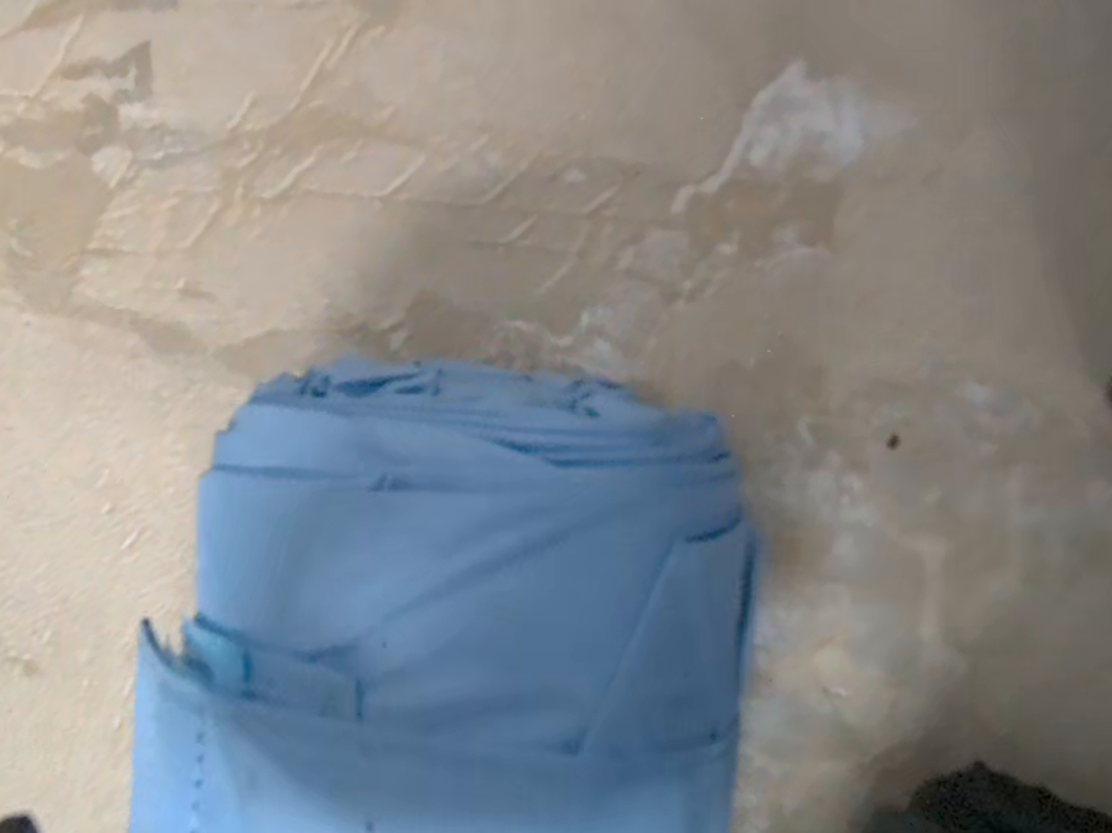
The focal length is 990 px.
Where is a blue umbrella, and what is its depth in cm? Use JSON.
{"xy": [440, 707], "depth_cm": 11.1}
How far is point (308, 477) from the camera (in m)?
0.12
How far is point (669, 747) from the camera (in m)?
0.11
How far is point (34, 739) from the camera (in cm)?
17.1
